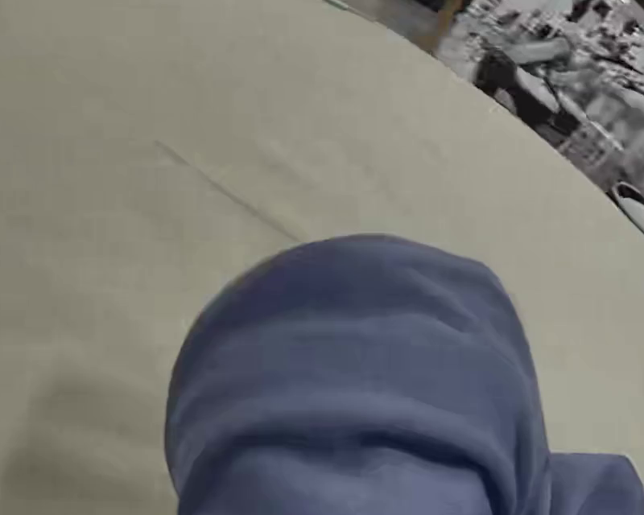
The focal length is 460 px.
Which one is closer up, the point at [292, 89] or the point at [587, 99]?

the point at [292, 89]

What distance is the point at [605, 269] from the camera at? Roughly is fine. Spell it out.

forty-eight centimetres

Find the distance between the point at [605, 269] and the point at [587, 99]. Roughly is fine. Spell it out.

four hundred forty-five centimetres

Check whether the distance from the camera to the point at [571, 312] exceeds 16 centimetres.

yes

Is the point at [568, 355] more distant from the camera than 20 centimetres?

yes

